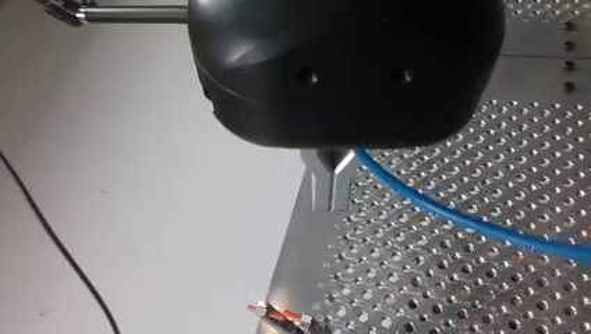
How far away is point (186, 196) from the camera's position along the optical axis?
19.24 inches

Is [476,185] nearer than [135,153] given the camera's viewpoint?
Yes

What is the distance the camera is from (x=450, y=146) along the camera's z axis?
439 mm

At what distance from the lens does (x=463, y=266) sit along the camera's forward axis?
1.240ft

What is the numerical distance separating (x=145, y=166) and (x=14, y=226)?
0.614 feet

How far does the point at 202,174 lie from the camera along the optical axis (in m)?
0.500

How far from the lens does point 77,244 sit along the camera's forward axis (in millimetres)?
490

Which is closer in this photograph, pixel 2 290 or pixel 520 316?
pixel 520 316

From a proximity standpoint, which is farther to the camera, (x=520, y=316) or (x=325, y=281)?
(x=325, y=281)

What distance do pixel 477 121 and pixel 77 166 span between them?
49.2 cm

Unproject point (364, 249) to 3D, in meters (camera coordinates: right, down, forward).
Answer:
(0.061, 0.066, 0.403)

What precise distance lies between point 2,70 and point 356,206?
2.158 feet

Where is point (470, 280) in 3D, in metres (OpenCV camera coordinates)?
(0.148, 0.087, 0.369)

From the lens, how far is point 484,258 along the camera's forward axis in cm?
37.6

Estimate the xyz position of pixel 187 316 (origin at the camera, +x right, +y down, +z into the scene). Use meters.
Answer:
(-0.109, 0.133, 0.412)

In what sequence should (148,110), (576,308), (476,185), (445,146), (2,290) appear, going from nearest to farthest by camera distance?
(576,308) < (476,185) < (445,146) < (2,290) < (148,110)

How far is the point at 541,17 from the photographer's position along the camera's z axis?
49.8 centimetres

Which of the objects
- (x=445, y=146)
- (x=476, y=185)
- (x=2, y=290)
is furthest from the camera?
(x=2, y=290)

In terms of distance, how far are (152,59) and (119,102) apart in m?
0.086

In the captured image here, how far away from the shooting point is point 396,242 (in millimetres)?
400

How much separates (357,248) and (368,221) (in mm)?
29

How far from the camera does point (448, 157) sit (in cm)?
43.3

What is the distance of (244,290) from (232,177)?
5.34 inches
